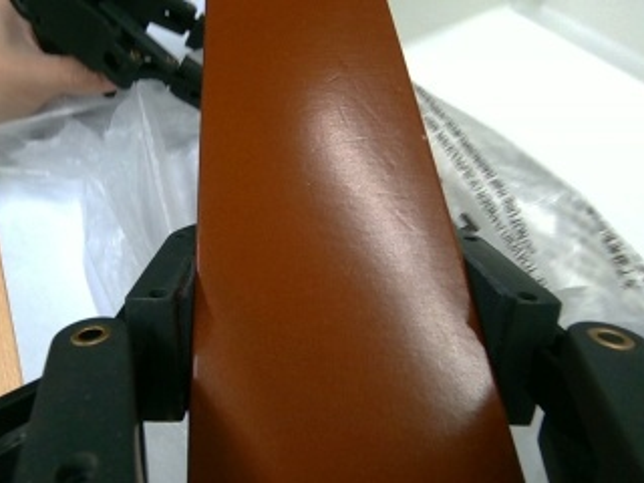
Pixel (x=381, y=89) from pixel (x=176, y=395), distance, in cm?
Estimated: 8.5 centimetres.

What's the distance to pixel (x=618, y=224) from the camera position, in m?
Pixel (x=618, y=224) sits about 0.232 metres away.

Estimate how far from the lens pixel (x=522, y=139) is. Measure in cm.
About 26.4 centimetres.

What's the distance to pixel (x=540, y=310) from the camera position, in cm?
Roughly 7.6 centimetres from the viewpoint.

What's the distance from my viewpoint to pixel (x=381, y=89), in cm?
11.2 centimetres, roughly.

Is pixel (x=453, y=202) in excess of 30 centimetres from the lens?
no

